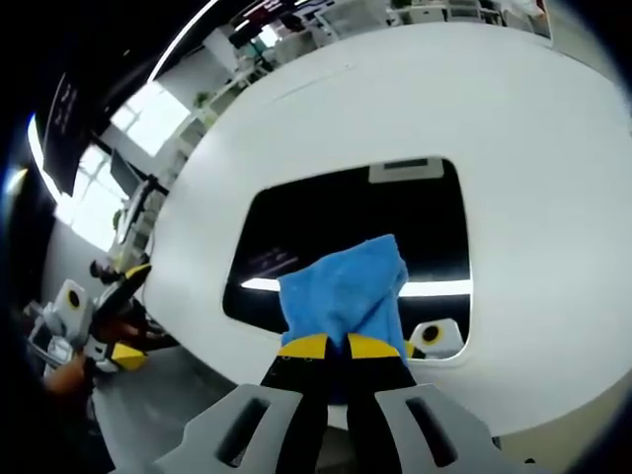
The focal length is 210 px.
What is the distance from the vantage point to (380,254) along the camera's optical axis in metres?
0.12

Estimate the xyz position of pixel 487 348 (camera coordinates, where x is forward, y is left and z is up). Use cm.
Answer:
(8.8, -10.0, -6.7)

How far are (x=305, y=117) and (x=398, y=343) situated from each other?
0.35m

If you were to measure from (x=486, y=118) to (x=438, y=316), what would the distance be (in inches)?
8.56

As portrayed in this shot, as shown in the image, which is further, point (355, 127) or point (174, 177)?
point (174, 177)

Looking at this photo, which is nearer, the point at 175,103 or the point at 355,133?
the point at 355,133

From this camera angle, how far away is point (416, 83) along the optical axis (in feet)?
0.74

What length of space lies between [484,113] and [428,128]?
8.3 cm

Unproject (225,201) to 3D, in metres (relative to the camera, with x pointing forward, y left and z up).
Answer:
(0.306, 0.166, 0.065)

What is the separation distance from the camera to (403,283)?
0.13 metres

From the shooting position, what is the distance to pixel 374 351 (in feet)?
0.29

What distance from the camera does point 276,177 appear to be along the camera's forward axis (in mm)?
261

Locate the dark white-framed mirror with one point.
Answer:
(355,232)

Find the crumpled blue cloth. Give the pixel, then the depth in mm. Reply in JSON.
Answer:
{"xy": [346, 291], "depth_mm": 111}

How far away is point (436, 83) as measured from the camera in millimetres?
208

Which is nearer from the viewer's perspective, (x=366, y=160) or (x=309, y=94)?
(x=366, y=160)

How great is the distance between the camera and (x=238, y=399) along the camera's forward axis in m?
0.05

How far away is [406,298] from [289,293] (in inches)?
2.99

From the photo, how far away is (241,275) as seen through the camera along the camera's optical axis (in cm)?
20.6
